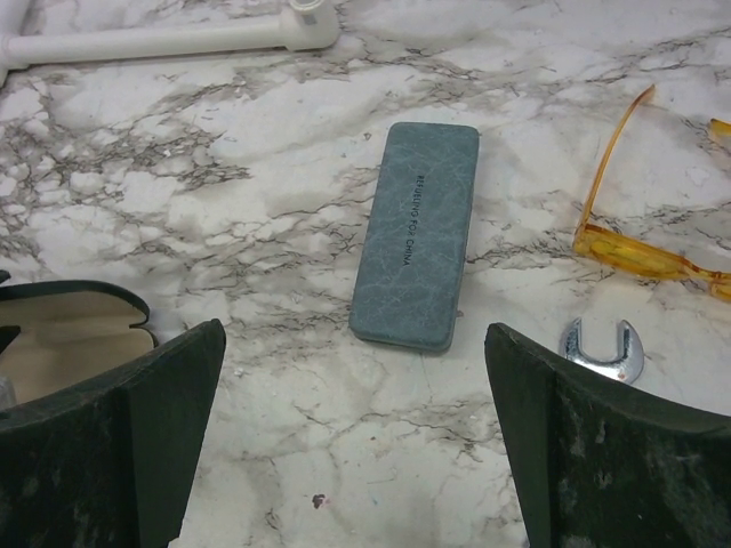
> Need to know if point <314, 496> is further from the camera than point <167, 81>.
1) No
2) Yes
1
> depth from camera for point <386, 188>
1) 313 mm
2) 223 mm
1
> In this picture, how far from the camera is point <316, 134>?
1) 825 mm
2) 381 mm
2
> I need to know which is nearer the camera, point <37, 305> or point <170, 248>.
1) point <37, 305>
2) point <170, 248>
1
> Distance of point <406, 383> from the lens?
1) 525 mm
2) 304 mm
2
